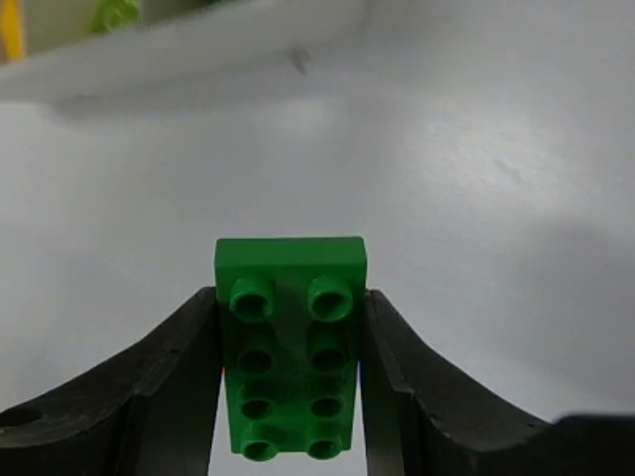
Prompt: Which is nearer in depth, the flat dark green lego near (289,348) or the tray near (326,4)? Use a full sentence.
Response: Of the flat dark green lego near (289,348) and the tray near (326,4), the lower depth value goes to the flat dark green lego.

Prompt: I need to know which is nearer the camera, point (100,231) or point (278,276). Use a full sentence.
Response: Of point (100,231) and point (278,276), the one in front from the camera's view is point (278,276).

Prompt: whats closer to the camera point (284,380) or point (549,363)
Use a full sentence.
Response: Comparing how far point (284,380) and point (549,363) are from the camera, the nearer is point (284,380).

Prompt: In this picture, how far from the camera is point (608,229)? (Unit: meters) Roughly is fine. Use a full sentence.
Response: The estimated depth of point (608,229) from the camera is 0.26 metres.

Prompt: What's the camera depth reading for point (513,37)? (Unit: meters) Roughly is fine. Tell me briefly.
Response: The range from the camera to point (513,37) is 0.27 metres.

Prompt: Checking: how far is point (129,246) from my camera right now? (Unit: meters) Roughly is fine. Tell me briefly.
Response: The picture puts point (129,246) at a depth of 0.40 metres.

